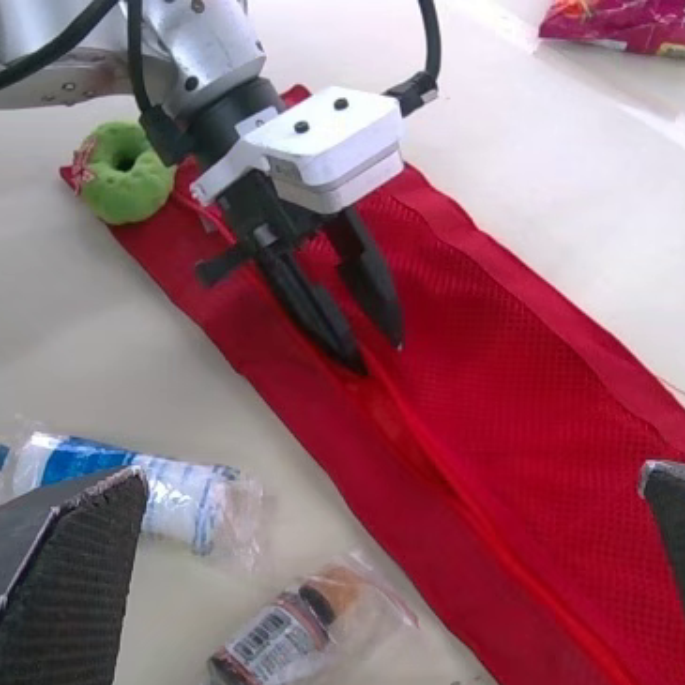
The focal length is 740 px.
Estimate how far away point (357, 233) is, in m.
0.350
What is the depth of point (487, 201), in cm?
47.1
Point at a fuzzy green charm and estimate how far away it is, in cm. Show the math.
Location: (121, 179)
Edges: (90, 137), (153, 214)
Size in the image = √((153 − 90)² + (214 − 137)²) = 99 px
Physical size ≈ 5.7 cm
Distance = focal length × physical size / size in the image = 740 × 5.7 / 99 = 42.6 cm
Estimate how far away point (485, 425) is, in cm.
34.7
